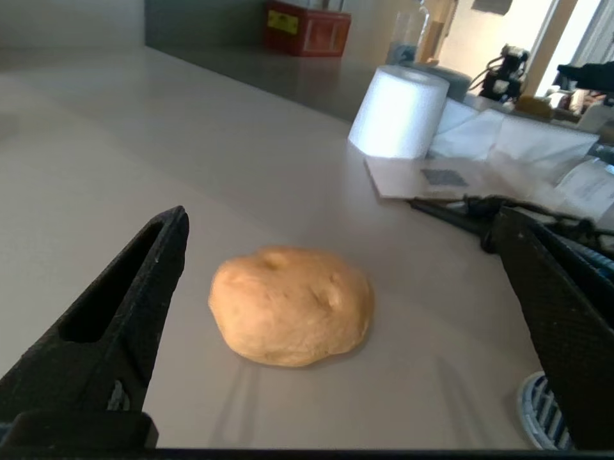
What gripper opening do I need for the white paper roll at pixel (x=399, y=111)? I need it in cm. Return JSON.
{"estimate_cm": 9.5}

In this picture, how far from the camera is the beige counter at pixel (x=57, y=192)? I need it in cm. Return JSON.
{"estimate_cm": 31.5}

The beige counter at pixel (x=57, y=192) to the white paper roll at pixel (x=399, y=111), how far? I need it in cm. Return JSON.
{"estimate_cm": 35.2}

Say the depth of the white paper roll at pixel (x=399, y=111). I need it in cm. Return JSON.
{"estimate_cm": 47.6}

